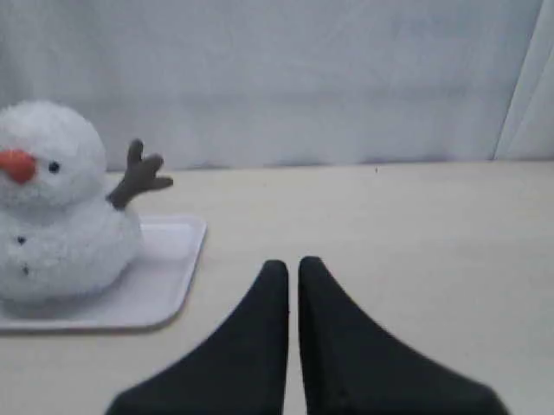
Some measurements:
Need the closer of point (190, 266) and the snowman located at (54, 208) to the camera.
The snowman located at (54, 208)
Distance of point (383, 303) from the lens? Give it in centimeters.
42.9 centimeters
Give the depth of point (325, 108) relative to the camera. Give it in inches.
27.3 inches
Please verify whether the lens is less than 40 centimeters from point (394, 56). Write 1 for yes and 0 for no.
0
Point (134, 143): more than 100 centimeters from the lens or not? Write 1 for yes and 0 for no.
0
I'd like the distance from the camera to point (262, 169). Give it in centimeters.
72.9 centimeters
